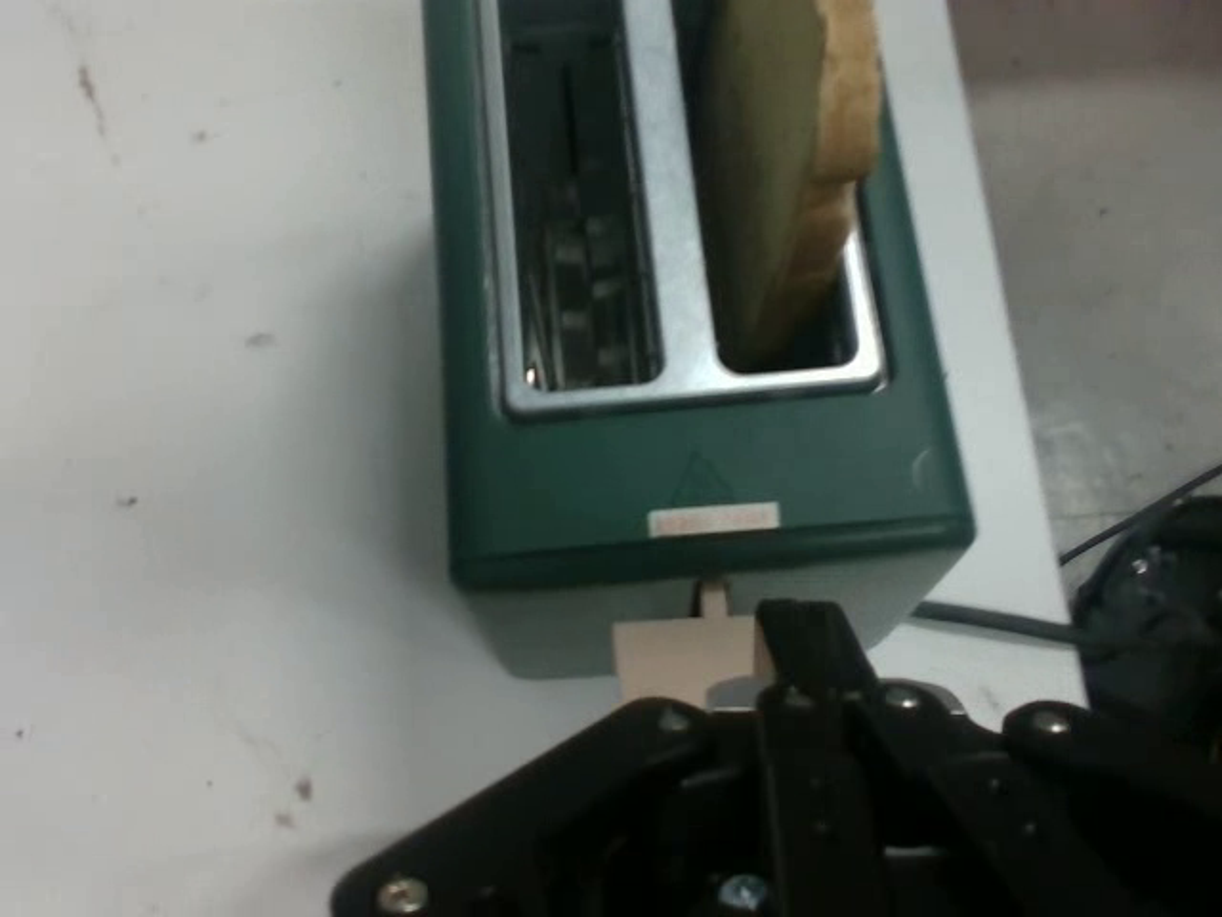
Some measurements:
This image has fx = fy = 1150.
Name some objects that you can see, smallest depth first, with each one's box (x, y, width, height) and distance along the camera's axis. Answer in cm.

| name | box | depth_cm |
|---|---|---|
| green toaster | [424, 0, 550, 640] | 27.9 |
| bread slice | [693, 0, 189, 371] | 28.5 |

